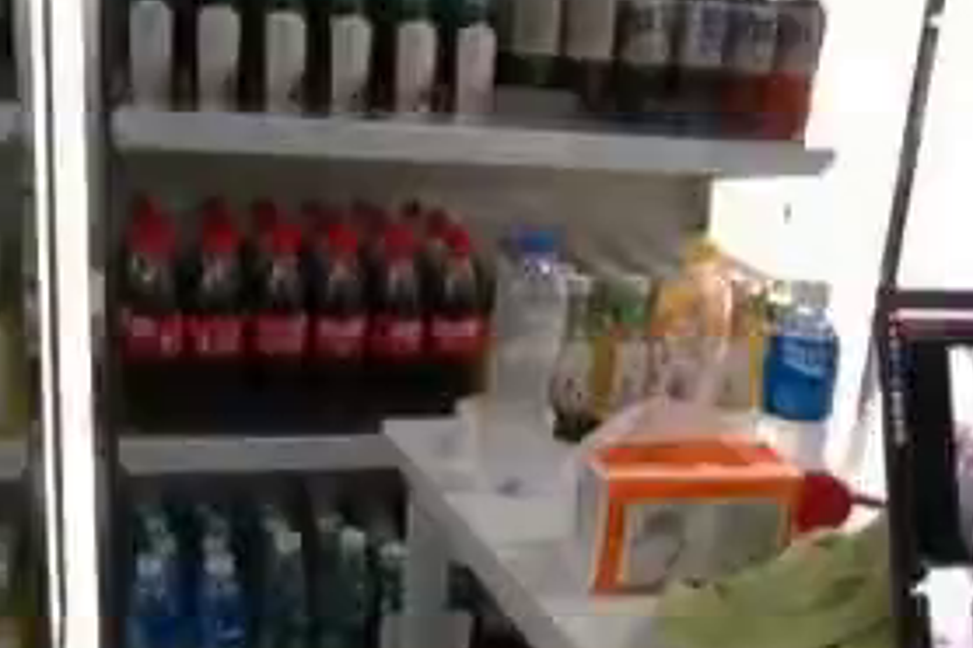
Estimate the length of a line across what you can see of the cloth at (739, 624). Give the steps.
Real size ≈ 13.5 cm
Endpoints: (659, 630), (890, 615)
Size in pixels = √((890 - 659)² + (630 - 615)²) = 231 px
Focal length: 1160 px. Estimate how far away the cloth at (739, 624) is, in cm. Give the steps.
Distance = focal length × real size / size in pixels = 1160 × 13.5 / 231 = 67.8 cm
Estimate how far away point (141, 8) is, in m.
1.213
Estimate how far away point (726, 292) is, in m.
1.058
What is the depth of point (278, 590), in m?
1.392
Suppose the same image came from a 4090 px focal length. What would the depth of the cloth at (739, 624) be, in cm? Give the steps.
Distance = focal length × real size / size in pixels = 4090 × 13.5 / 231 = 239.0 cm
